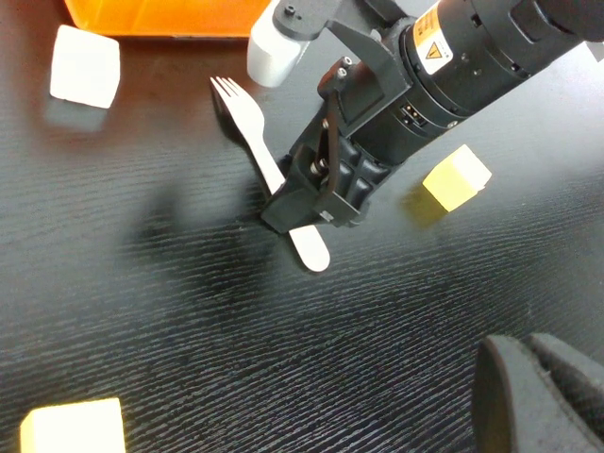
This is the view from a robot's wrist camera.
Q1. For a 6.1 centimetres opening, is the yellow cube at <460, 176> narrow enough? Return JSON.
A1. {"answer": true}

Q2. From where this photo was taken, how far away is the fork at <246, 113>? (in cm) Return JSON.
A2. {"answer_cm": 43.2}

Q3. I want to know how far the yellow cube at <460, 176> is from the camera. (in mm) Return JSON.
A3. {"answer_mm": 479}

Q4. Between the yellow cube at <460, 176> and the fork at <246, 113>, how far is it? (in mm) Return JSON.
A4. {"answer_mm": 186}

